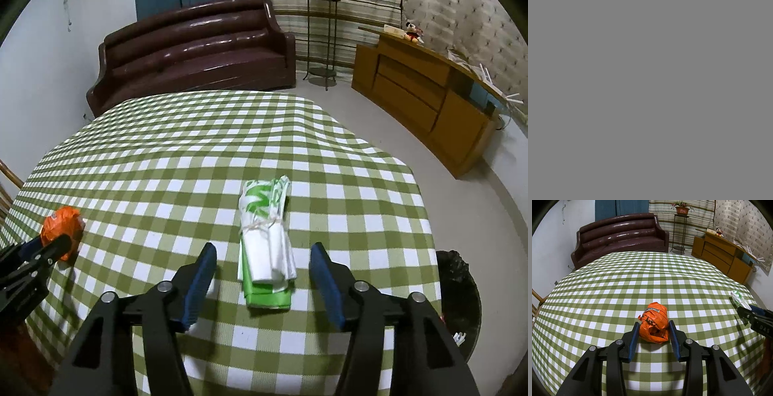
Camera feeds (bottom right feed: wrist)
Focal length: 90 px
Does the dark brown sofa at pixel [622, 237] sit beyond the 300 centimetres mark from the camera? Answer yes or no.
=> no
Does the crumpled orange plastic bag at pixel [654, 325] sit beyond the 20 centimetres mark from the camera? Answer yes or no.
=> no
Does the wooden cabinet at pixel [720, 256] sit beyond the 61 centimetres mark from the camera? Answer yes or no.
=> yes
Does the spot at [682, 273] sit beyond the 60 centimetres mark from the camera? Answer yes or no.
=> no
